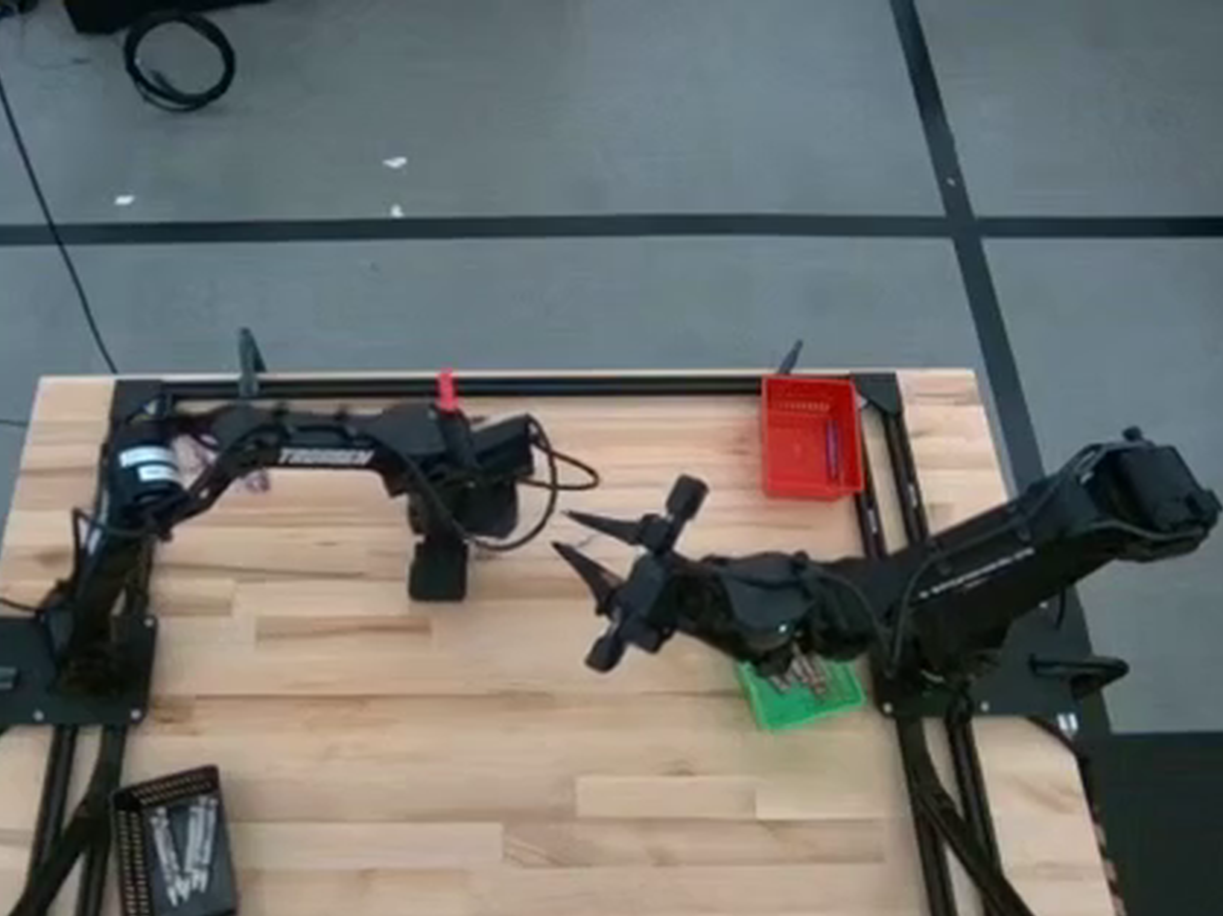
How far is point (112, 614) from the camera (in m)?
0.892
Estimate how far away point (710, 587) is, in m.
0.751
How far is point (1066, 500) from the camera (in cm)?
67.3
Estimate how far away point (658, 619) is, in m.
0.730
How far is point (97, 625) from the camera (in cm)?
89.6
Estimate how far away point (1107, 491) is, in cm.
71.7
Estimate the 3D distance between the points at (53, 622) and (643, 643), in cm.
58.1
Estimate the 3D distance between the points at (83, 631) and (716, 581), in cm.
59.3
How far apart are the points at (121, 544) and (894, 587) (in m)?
0.638
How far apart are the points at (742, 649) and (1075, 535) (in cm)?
25.1
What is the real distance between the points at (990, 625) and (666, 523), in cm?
35.3
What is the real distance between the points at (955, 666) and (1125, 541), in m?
0.266
